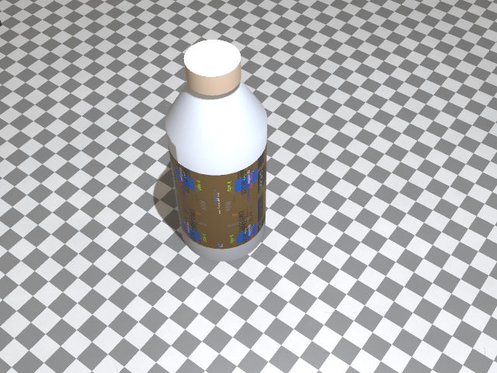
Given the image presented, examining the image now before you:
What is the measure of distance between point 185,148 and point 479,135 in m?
0.26

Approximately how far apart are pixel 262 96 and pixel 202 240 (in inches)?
6.51

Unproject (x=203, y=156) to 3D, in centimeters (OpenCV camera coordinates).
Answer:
(-2.5, -1.7, 36.5)

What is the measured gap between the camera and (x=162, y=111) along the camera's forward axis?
1.764 feet

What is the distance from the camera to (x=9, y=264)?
0.45m

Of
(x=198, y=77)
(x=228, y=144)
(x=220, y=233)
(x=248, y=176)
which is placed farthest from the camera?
(x=220, y=233)

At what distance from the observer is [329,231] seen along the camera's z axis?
46.1cm

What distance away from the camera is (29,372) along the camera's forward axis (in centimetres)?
39.7

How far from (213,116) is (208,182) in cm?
4.3

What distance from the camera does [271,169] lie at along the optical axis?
0.50 m

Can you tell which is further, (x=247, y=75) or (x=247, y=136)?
(x=247, y=75)

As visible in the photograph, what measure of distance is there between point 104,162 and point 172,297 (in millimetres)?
131

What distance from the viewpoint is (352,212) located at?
0.47 meters

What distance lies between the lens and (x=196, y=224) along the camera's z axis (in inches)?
16.55

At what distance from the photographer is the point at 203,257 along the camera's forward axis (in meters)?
0.45

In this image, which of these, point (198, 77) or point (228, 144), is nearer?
point (198, 77)

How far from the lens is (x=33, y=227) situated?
0.47 m

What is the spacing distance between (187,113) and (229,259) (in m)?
0.12

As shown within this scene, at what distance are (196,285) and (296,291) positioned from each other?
65 millimetres

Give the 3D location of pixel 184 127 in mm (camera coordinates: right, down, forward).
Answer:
(-35, -33, 365)

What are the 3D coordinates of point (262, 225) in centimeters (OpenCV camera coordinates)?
(0.9, 2.6, 44.4)

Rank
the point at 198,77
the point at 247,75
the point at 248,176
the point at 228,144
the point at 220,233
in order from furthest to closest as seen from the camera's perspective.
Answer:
the point at 247,75 > the point at 220,233 > the point at 248,176 > the point at 228,144 > the point at 198,77
